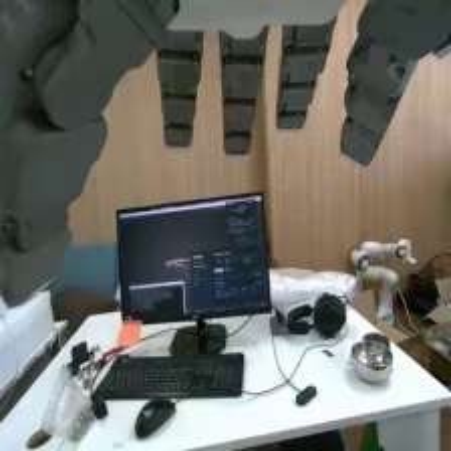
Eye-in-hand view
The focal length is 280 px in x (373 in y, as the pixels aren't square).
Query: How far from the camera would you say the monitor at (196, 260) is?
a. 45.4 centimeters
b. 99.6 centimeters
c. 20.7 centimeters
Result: b
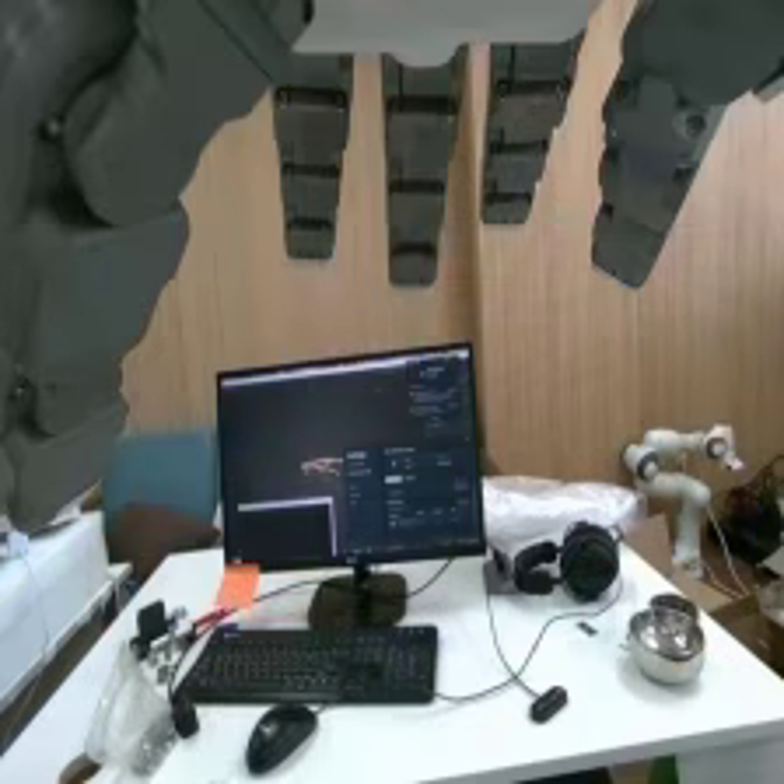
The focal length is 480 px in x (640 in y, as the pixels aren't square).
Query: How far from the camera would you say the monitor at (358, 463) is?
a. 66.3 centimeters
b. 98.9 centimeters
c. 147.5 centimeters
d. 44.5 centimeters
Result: b
